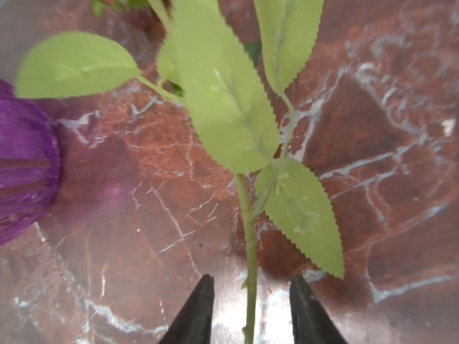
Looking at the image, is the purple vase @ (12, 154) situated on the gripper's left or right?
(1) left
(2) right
(1) left
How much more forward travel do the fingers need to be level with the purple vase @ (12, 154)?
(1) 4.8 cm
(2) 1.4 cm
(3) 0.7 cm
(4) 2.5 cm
(1) 4.8 cm
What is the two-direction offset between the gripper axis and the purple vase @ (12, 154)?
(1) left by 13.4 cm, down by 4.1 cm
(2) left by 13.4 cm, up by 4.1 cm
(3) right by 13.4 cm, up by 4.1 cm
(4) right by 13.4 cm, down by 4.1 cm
(2) left by 13.4 cm, up by 4.1 cm
